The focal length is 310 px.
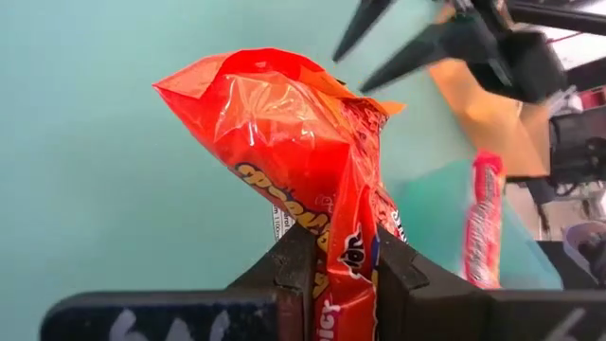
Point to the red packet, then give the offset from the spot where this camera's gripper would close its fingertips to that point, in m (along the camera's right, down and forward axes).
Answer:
(312,190), offset (-0.008, -0.015, -0.030)

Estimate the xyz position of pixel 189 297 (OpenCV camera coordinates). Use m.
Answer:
(-0.013, 0.014, 0.035)

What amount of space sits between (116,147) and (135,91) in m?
0.032

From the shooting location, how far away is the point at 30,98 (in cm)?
13.1

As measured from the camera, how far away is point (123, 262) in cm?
14.2

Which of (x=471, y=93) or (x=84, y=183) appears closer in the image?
(x=84, y=183)

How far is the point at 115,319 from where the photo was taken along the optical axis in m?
0.036

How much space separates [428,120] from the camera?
0.366 m

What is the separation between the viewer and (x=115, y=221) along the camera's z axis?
0.143m

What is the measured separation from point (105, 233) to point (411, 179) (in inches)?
10.58

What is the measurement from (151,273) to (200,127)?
0.345 ft

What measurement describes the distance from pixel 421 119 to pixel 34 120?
1.110 ft

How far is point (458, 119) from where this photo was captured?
1.383ft

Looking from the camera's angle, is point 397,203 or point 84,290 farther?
point 397,203

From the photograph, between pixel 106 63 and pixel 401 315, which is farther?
pixel 106 63

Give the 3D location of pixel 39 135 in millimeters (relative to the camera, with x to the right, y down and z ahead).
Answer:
(-115, -16, 131)

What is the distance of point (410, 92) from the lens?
0.349 m

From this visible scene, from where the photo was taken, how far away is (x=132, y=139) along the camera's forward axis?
0.154 m
